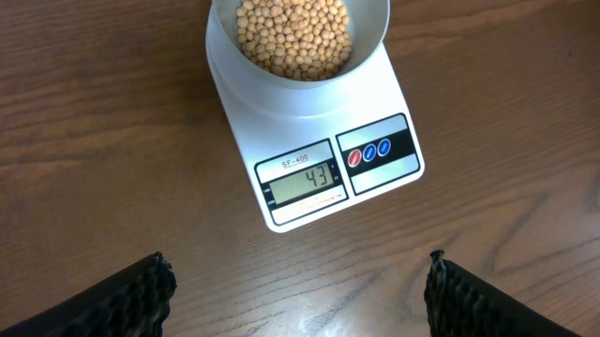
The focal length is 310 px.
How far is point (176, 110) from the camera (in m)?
0.262
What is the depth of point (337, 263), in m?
0.272
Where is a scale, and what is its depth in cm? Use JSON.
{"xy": [325, 136], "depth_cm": 25.8}
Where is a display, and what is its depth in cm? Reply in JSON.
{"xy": [311, 179], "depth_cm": 25.7}
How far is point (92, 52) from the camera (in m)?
0.255
